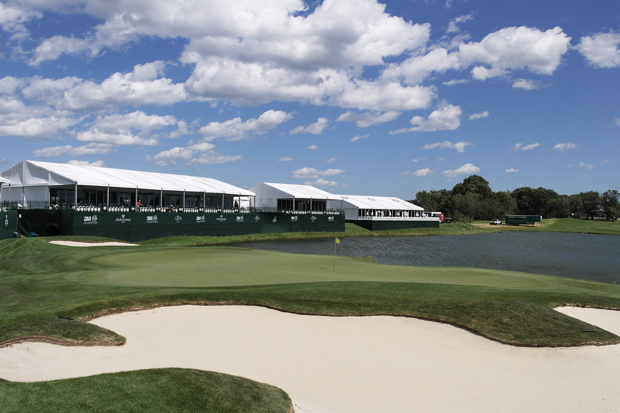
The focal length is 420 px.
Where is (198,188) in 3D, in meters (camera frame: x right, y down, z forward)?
(-13.33, -2.19, 50.38)

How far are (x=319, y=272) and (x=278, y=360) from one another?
11579 mm

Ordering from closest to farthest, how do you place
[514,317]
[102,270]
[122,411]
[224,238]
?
[122,411]
[514,317]
[102,270]
[224,238]

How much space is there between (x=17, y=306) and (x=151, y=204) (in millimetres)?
39527

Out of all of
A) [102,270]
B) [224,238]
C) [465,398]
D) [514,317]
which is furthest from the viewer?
[224,238]

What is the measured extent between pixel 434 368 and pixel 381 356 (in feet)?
3.58

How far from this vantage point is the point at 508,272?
21.2 metres

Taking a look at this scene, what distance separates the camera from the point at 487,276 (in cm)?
1905

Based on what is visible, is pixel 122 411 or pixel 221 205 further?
pixel 221 205

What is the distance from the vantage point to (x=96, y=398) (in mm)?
5418

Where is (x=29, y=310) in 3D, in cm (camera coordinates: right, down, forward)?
(-690, 255, 1033)

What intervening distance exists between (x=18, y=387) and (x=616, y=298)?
16.2m

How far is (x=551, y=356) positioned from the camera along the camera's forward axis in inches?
340

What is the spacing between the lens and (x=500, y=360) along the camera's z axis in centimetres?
848

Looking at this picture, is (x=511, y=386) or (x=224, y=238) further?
(x=224, y=238)

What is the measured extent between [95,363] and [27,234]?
32967 mm

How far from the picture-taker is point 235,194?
184 feet

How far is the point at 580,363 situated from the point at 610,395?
1.26 metres

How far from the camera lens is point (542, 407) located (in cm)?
665

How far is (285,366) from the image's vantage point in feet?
26.5

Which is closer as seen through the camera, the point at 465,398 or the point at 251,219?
the point at 465,398

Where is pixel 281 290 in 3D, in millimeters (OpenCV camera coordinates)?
(-925, 2707, 13445)

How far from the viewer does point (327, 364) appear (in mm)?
8242
